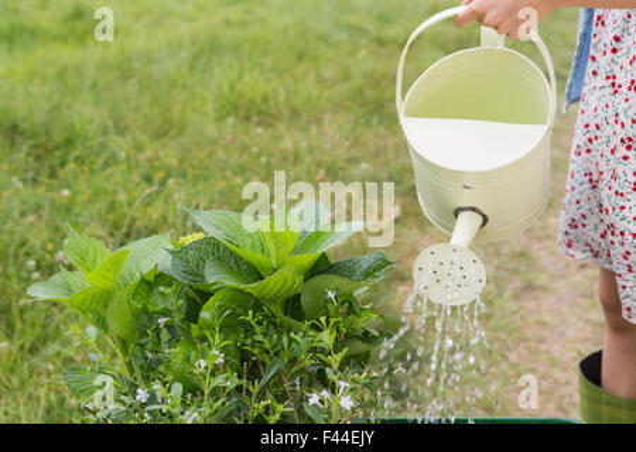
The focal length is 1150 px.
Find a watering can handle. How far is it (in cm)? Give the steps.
Position in the image: (455, 13)
Edge pixels: (402, 51), (553, 69)
Size in pixels = sqrt((553 - 402)^2 + (69 - 51)^2) = 152 px
Actual size ≈ 17.8 cm
Distance = focal length * actual size / size in pixels = 1150 * 17.8 / 152 = 134.7 cm
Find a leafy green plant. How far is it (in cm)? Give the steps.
Position in the image: (224, 321)
Edge pixels: (31, 295), (379, 321)
Size in pixels = sqrt((379 - 31)^2 + (321 - 295)^2) = 349 px
Actual size ≈ 39.3 cm
Distance = focal length * actual size / size in pixels = 1150 * 39.3 / 349 = 129.5 cm
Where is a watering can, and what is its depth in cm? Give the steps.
Position in the image: (475, 153)
Edge pixels: (458, 302), (489, 28)
Size in pixels = sqrt((489 - 458)^2 + (302 - 28)^2) = 276 px
Actual size ≈ 34.8 cm
Distance = focal length * actual size / size in pixels = 1150 * 34.8 / 276 = 145.0 cm
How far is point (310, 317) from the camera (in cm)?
131.0
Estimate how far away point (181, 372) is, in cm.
124.8
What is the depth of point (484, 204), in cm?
140.9
